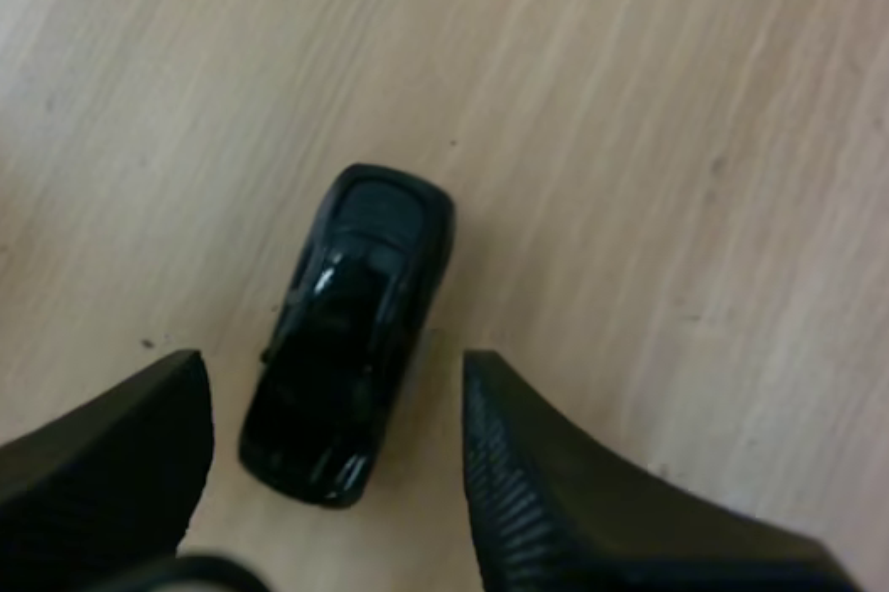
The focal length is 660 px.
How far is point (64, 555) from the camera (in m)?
0.080
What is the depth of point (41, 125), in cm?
15.8
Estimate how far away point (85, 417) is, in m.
0.093
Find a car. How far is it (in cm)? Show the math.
Position in the image: (353, 331)
Endpoints: (286, 495), (404, 174)
Size in pixels = √((404 − 286)² + (495 − 174)²) = 342 px
Real size ≈ 6.7 cm
Distance from the camera = focal length × real size / size in pixels = 660 × 6.7 / 342 = 12.9 cm
